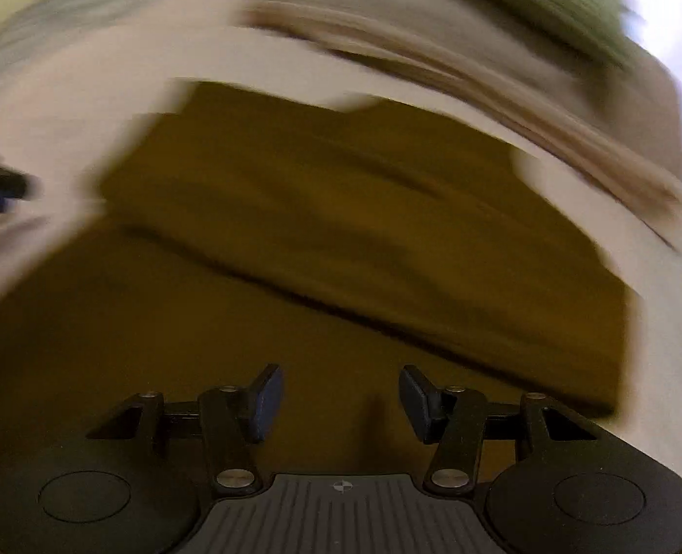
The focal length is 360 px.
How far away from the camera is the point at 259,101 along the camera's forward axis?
0.256 m

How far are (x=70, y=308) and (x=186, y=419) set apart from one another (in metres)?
0.114

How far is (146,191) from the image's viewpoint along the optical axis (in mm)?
184

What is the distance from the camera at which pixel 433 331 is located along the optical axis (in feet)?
0.576

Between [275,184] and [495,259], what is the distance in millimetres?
144

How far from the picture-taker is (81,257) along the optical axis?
154 millimetres

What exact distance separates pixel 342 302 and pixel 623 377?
0.679ft

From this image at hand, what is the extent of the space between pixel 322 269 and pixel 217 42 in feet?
1.080

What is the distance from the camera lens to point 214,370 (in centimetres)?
14.3

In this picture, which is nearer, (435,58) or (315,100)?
(315,100)

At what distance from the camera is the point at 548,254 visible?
0.223m

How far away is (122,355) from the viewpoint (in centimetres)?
13.4

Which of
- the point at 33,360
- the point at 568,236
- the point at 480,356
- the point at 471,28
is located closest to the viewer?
the point at 33,360

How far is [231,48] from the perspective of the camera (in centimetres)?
31.9

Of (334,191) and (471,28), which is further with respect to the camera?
(471,28)

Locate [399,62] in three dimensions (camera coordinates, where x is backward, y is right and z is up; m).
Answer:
(-0.375, 0.073, 0.264)

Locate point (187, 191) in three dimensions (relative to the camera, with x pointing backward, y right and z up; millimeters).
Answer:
(-191, -90, 50)

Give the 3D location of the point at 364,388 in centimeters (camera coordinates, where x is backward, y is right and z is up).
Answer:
(-15.5, 1.1, -5.1)

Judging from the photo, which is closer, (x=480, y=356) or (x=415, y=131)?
(x=480, y=356)

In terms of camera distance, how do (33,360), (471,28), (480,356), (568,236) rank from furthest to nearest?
(471,28) > (568,236) > (480,356) > (33,360)

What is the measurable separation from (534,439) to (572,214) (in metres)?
0.290

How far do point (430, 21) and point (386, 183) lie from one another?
29.4 cm

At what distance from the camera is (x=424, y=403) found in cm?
9.4
